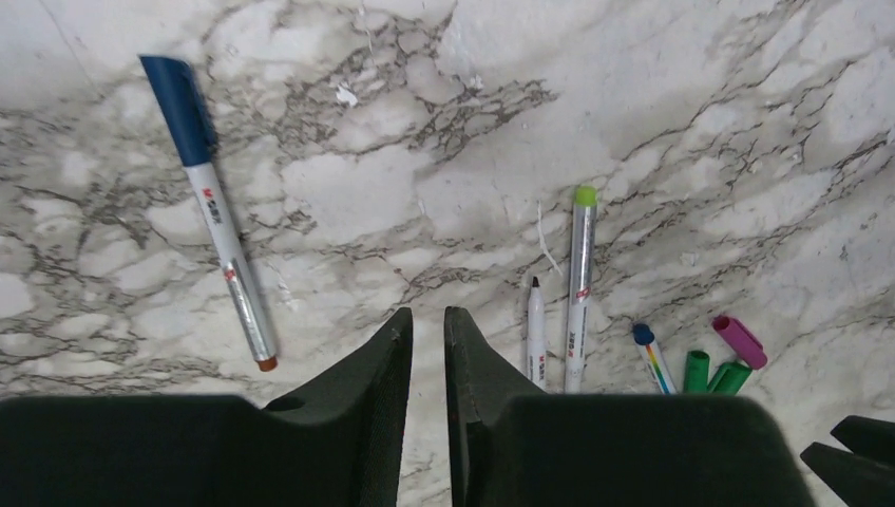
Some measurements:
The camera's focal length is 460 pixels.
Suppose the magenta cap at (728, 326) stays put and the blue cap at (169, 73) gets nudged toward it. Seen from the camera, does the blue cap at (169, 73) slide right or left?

right

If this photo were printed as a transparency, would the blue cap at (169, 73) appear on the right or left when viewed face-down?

right

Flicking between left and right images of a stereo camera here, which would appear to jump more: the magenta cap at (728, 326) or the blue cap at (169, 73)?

the blue cap

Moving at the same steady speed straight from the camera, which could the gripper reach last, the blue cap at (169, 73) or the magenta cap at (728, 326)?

the magenta cap

